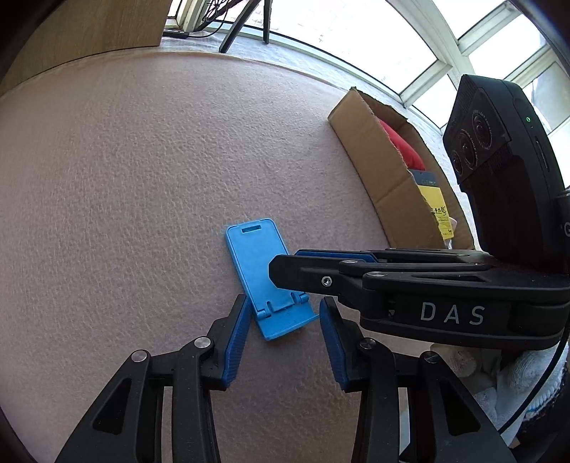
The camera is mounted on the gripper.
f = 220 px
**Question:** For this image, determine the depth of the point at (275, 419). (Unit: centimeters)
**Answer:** 10.6

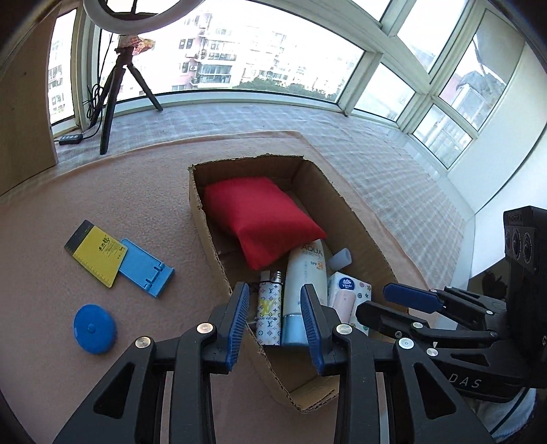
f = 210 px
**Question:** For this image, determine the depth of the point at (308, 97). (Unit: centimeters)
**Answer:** 65.4

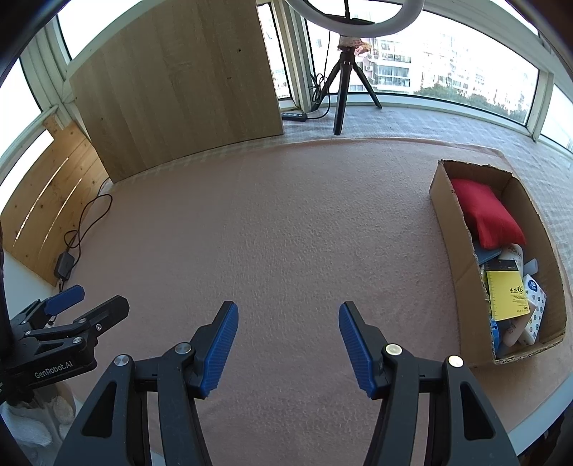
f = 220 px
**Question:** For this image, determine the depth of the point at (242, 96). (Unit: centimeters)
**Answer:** 36.5

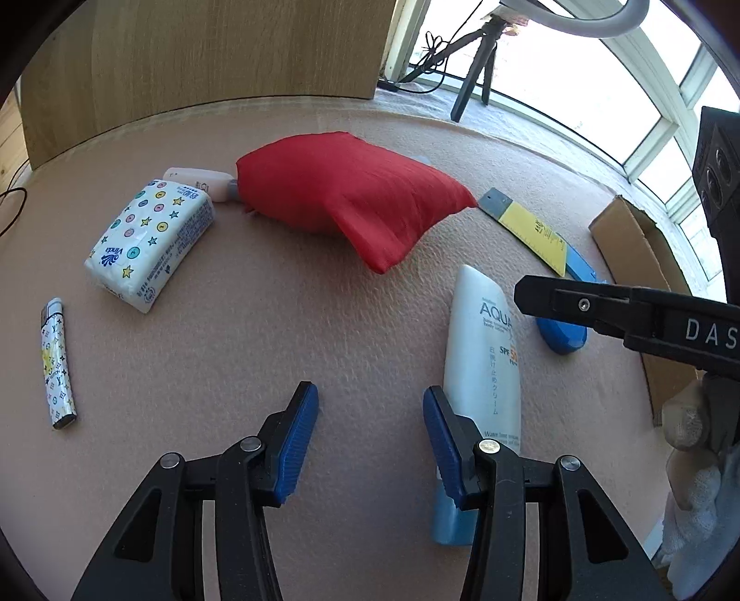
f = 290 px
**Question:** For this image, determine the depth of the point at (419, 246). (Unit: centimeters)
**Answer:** 18.0

